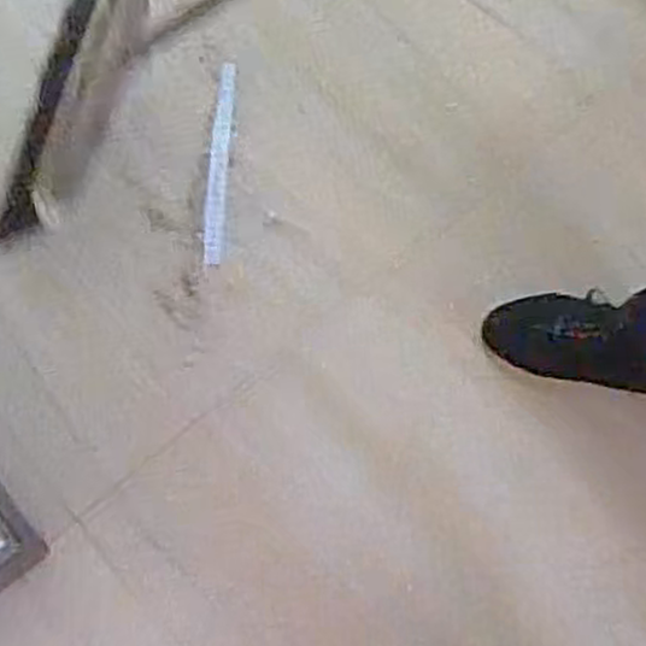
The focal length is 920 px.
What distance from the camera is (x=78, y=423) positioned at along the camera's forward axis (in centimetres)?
99.9

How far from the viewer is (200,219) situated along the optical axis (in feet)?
3.467

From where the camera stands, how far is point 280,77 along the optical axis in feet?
3.703

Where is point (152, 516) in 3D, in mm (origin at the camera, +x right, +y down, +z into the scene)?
(-188, 212, 1010)

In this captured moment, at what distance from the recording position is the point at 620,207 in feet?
3.585

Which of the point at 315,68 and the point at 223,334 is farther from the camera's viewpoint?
the point at 315,68

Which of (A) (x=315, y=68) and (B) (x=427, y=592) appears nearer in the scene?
(B) (x=427, y=592)

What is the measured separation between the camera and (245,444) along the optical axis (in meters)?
1.049

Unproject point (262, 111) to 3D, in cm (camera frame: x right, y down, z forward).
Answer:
(-7.5, -26.0, 111.5)

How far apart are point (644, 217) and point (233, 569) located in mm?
620

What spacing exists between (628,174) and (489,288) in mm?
217

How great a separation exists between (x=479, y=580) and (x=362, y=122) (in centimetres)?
55.3

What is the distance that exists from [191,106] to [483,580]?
641 millimetres

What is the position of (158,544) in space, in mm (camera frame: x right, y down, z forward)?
(-183, 245, 1020)

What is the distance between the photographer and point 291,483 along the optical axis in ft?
3.463

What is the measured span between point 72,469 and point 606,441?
0.618m

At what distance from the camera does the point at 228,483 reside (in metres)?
1.043

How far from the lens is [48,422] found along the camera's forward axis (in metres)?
1.009

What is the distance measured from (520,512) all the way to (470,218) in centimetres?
34.5

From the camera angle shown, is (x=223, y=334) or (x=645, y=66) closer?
(x=223, y=334)

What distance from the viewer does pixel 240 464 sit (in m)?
1.049
